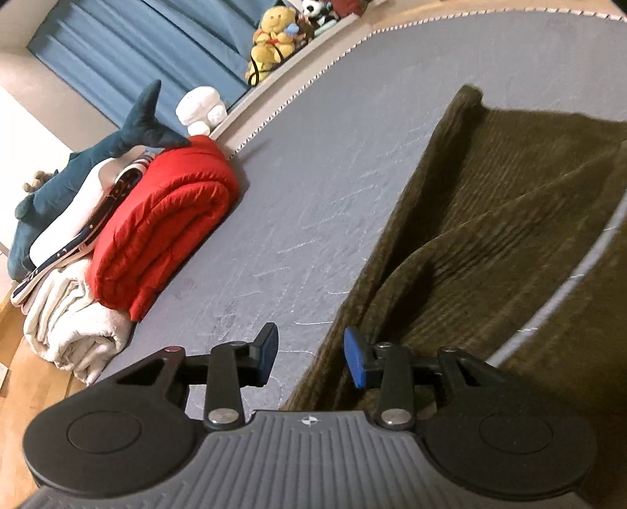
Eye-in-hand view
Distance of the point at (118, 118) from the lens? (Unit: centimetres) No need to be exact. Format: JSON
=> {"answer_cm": 144}
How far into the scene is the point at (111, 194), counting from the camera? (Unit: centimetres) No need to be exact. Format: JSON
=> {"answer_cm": 73}
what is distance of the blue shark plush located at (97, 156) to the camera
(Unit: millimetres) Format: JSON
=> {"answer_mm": 739}
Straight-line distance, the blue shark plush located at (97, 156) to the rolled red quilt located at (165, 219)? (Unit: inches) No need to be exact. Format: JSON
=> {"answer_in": 16}
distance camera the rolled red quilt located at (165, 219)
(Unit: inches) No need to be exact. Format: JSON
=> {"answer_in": 28}
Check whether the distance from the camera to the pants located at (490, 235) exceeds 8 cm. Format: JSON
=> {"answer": true}
